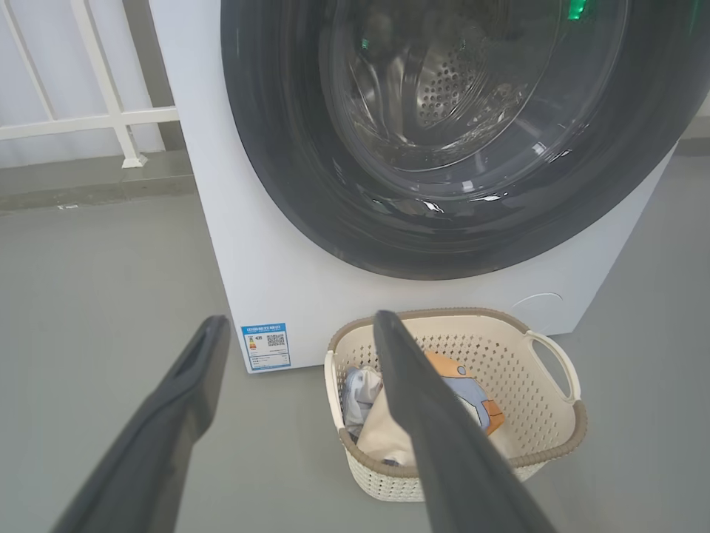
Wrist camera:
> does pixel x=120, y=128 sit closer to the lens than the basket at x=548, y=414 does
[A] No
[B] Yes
A
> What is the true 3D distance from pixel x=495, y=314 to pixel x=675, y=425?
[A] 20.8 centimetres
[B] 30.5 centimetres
B
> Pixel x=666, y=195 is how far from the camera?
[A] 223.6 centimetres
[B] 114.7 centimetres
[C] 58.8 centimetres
B
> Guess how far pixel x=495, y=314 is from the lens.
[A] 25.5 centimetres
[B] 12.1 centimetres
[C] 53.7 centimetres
C
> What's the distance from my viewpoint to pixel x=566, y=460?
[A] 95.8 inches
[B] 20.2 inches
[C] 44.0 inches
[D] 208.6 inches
B
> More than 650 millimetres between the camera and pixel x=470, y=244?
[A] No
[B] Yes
A
